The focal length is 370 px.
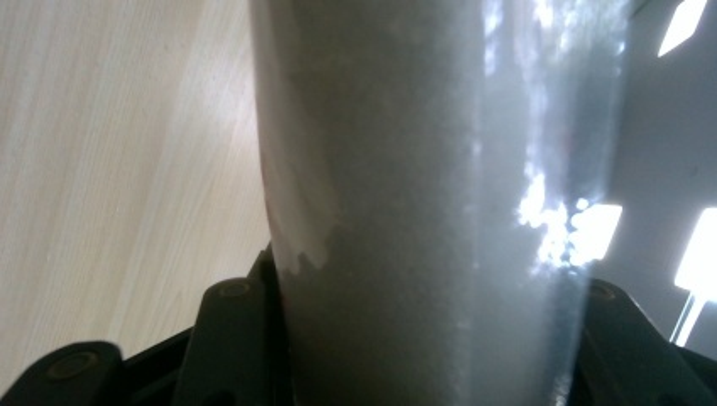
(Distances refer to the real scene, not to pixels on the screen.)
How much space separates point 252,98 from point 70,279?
0.188 metres

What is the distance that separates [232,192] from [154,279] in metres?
0.099

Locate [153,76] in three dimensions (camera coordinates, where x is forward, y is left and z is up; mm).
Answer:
(209, 117, 72)

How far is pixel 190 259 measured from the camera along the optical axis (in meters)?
0.305

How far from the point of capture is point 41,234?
17.7cm

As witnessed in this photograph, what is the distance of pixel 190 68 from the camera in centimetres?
23.5

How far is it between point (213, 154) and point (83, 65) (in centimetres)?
12.2

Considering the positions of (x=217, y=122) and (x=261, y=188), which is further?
(x=261, y=188)

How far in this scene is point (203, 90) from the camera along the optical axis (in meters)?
0.253

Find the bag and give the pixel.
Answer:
(423, 210)

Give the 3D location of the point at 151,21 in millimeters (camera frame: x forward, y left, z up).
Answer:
(197, 111, 98)

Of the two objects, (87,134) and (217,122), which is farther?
(217,122)

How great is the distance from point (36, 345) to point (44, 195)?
8.6cm

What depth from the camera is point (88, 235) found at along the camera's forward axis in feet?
0.666

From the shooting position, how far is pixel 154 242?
0.256 meters

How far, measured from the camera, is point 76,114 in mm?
174

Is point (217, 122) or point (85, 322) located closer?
point (85, 322)

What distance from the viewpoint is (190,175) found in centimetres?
26.9
